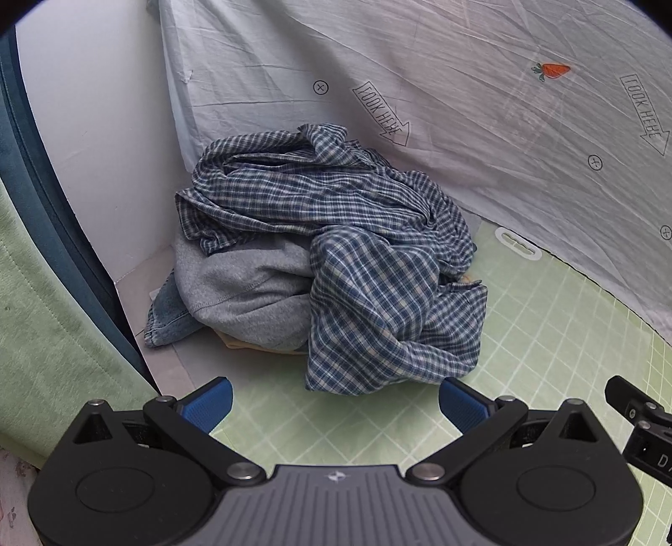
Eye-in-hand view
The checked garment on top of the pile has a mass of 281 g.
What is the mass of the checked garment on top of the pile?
281 g
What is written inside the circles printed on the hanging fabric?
The circles contain no writing; each one contains a cross mark.
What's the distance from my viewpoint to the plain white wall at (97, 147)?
307 millimeters
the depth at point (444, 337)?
290 millimeters
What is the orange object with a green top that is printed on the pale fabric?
It is a picture of a carrot.
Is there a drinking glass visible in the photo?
No, there is no drinking glass visible in the photo.
